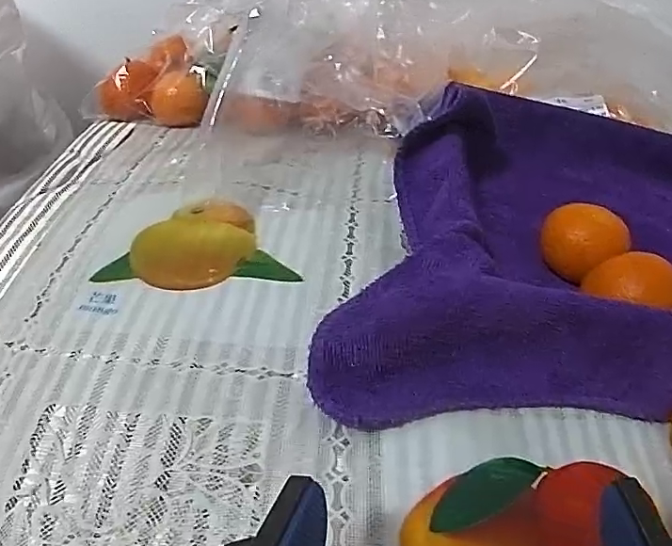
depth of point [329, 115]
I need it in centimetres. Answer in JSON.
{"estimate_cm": 33.0}
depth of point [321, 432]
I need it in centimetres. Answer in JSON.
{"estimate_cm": 17.4}
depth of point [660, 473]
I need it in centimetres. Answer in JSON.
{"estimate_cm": 16.1}
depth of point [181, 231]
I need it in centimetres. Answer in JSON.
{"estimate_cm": 25.6}
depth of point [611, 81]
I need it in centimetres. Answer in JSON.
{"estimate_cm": 35.5}
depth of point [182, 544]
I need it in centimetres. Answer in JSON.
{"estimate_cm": 13.9}
